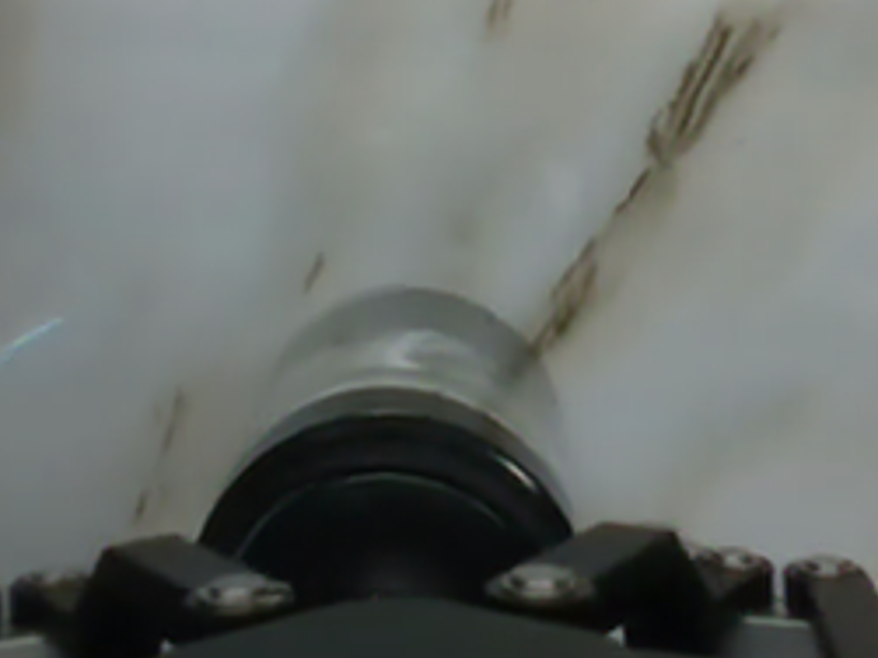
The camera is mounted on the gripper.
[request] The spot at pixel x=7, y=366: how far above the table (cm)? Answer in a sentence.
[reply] It's 0.0 centimetres up.
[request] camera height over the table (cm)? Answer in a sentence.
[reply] It's 34.4 centimetres up.
